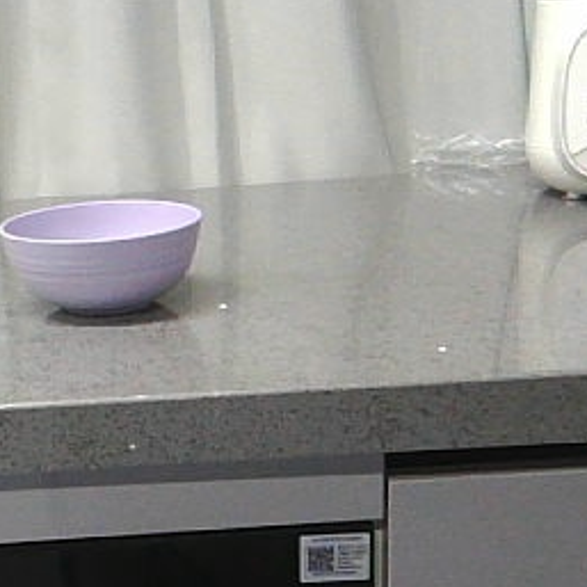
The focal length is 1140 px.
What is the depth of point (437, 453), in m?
0.62
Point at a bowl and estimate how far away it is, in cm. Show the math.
Position in the image: (92, 254)
Edge pixels: (9, 262), (192, 253)
Span in pixels = sqrt((192 - 9)^2 + (262 - 253)^2) = 183 px
Actual span ≈ 11.6 cm
Depth = focal length * actual span / span in pixels = 1140 * 11.6 / 183 = 72.3 cm
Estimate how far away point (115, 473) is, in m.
0.62
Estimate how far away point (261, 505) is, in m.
0.63
